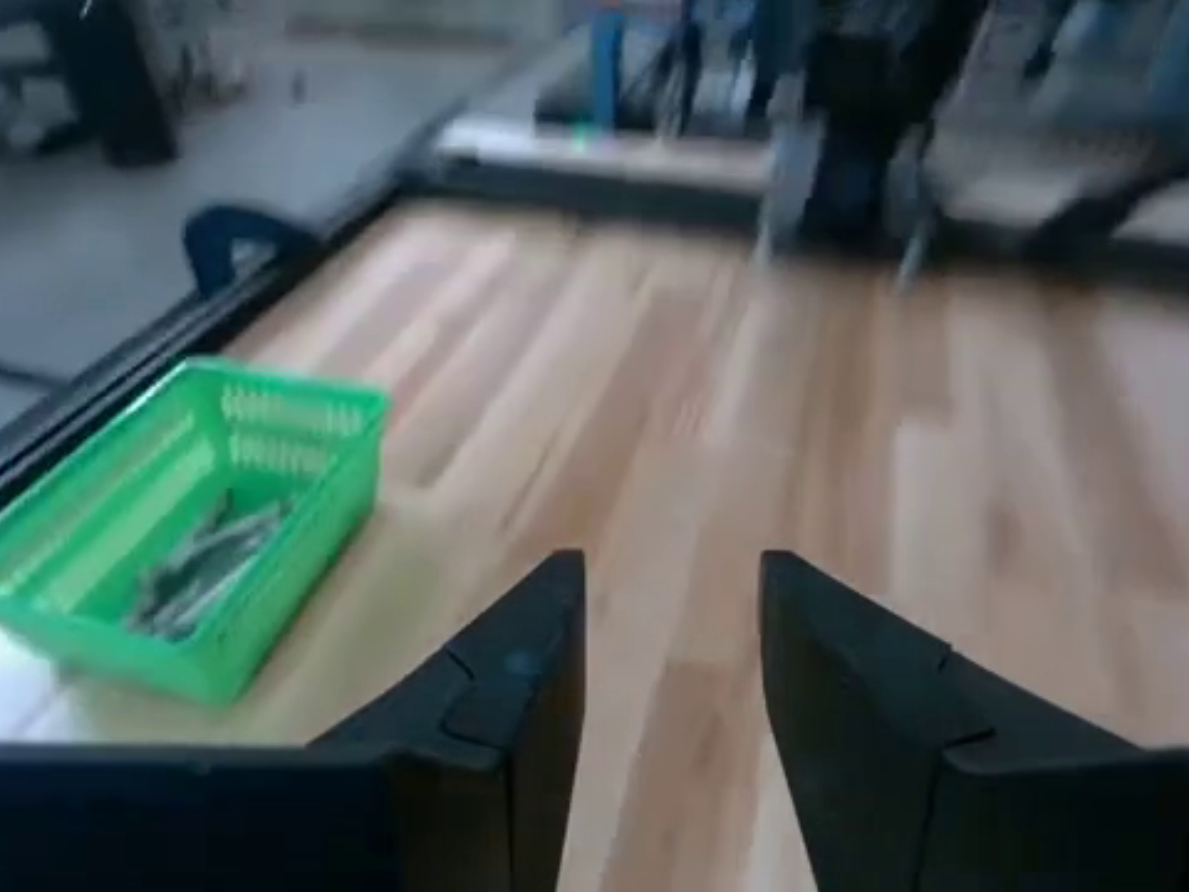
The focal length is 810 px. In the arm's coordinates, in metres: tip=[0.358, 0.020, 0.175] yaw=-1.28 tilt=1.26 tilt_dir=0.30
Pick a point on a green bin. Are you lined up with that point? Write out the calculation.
Green bin: at (258, 434)
Where the gripper would land if lowered vertically: below the image
Offset right in the image ≈ -0.188 m
Offset up in the image ≈ 0.243 m
Image right, in the arm's axes = (cos(yaw), sin(yaw)) = (cos(-1.28), sin(-1.28)) = (0.287, -0.958)
Image up, in the arm's axes = (-sin(yaw), cos(yaw)) = (0.958, 0.287)
Move = offset right * image right + offset up * image up = -0.188 * (0.287, -0.958) + 0.243 * (0.958, 0.287) = (0.179, 0.250) m
Goal = tip + move = (0.358, 0.020) + (0.179, 0.250) = (0.537, 0.270) m
Length of the move = sqrt(0.179^2 + 0.250^2) = 0.307 m
Lined up (within 0.02 m)? 0.307 >= 0.02, so no
